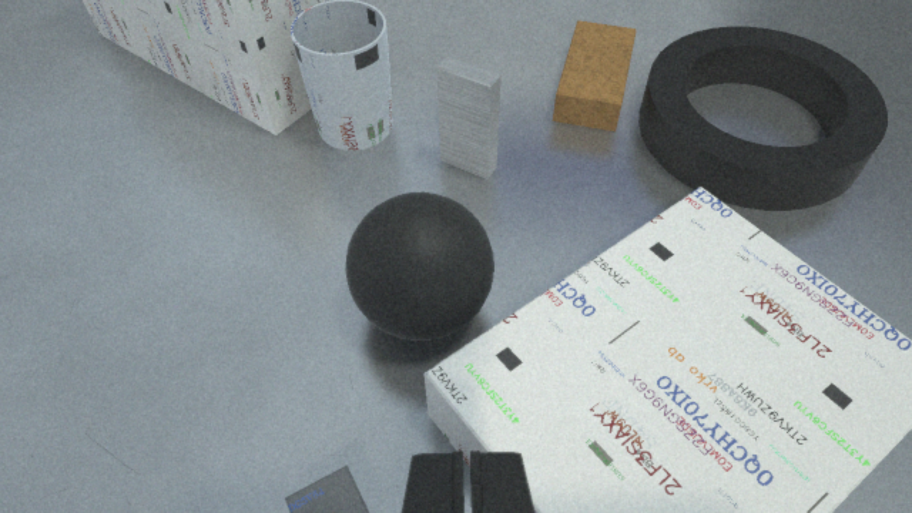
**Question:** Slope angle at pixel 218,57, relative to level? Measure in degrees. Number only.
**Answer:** 90

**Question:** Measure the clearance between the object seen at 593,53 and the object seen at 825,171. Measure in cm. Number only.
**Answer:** 1.0

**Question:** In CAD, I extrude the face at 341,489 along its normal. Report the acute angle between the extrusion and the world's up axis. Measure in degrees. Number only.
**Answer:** 0

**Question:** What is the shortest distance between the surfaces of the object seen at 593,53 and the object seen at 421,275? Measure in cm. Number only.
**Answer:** 10.3

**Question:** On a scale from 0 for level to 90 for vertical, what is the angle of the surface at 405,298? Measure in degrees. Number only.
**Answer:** 62

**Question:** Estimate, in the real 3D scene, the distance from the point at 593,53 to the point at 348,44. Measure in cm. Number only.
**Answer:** 12.8

